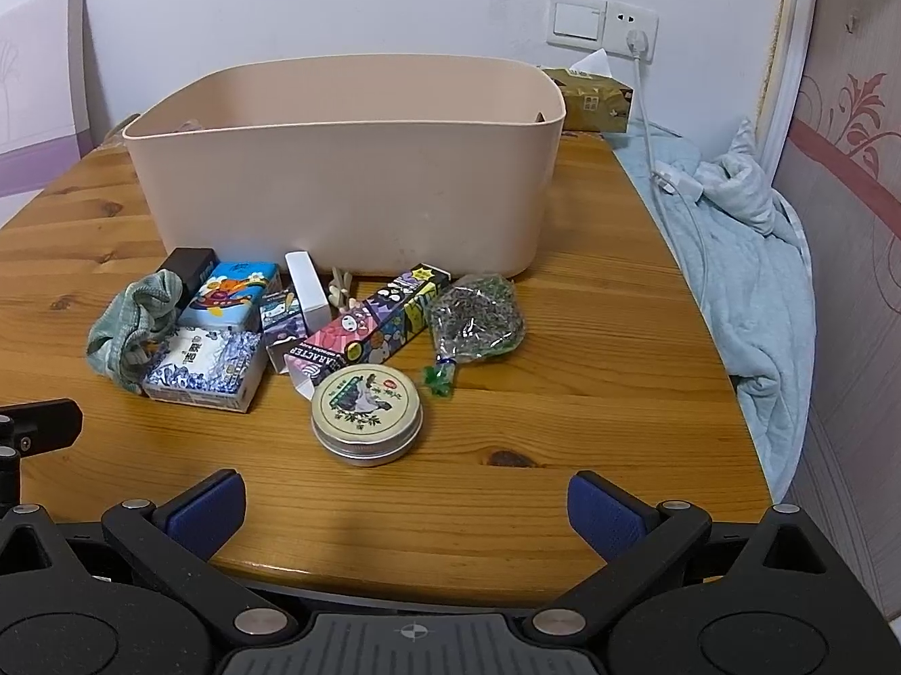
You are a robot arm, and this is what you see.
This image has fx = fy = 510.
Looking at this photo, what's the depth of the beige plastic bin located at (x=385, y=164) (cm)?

Looking through the camera, the beige plastic bin located at (x=385, y=164) is about 26.9 cm away.

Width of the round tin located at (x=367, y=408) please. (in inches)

The round tin located at (x=367, y=408) measures 2.1 in across.

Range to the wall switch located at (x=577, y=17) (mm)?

The camera is separated from the wall switch located at (x=577, y=17) by 602 mm.

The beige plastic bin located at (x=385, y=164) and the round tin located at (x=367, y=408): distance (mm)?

The beige plastic bin located at (x=385, y=164) and the round tin located at (x=367, y=408) sit about 136 mm from each other.

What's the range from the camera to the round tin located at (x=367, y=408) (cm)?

From the lens, the round tin located at (x=367, y=408) is about 24.0 cm away.

